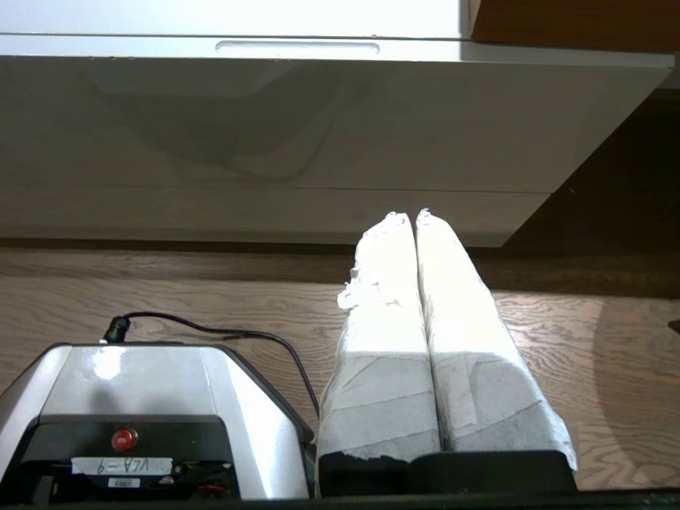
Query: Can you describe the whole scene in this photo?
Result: The camera looks down at a wood-grain floor in front of a glossy, pale cabinet-like piece of furniture. Two long gripper fingers wrapped in white material reach toward it, and a silver and black device with a red button and a black cable sits at the lower left. The right side of the scene is in dark shadow.
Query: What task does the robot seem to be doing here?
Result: Possibly approaching a cabinet or drawer
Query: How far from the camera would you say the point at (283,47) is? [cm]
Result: ~35.3 centimeters.
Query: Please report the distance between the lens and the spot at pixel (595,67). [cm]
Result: ~33.0 centimeters.
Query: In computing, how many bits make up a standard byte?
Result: A standard byte is made up of eight bits.
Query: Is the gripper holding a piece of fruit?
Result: No, there is nothing held between the gripper's fingers.
